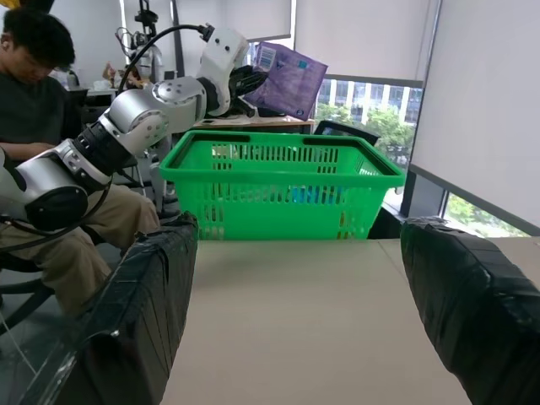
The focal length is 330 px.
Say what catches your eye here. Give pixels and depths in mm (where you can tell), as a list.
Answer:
- person (33, 84): 1063 mm
- pack (292, 79)
- green basket (278, 180)

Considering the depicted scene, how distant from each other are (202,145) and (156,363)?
727mm

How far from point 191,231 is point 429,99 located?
1205 mm

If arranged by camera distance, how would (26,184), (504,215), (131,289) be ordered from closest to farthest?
(131,289) < (26,184) < (504,215)

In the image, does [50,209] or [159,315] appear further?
[50,209]

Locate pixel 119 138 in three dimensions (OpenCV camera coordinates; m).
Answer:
(-0.158, -0.070, 0.359)

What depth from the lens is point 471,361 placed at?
0.067 metres

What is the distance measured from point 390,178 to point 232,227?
0.272m

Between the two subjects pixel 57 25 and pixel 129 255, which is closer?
pixel 129 255

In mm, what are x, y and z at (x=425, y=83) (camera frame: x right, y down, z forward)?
(536, -398, 1098)

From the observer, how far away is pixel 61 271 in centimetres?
93.8

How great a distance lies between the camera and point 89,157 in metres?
0.362

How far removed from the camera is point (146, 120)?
35.8 centimetres

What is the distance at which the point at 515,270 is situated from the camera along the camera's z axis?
0.219 feet

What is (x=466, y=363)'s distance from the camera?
0.069 m

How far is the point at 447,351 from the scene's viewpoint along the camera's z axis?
7.5 centimetres

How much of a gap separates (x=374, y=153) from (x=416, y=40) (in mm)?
691

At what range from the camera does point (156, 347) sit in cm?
6.5
